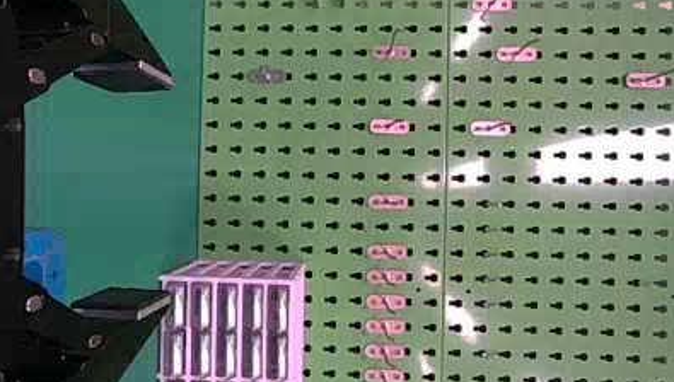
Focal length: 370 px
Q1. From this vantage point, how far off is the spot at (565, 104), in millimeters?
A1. About 754 millimeters.

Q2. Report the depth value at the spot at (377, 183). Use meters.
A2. The camera is 0.733 meters from the spot at (377, 183).

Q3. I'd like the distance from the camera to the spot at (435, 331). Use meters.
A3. Its depth is about 0.734 meters.

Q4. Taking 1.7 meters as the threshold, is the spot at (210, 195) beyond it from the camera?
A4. No.

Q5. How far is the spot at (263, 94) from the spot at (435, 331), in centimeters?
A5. That's roughly 58.5 centimeters.

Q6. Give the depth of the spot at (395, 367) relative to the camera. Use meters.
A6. Close to 0.735 meters.

